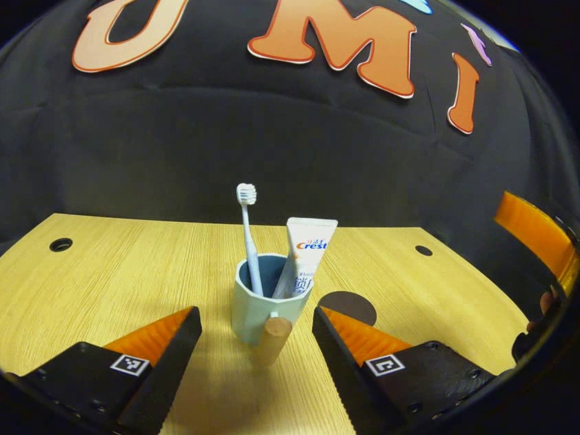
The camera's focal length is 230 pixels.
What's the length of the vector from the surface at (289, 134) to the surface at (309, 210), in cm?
22 cm.
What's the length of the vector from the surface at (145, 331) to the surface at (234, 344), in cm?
17 cm.
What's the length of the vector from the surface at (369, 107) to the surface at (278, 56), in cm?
23 cm.
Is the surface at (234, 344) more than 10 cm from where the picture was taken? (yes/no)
Yes.
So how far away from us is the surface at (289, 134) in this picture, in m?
0.41 m.
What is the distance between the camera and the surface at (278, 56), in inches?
12 in.
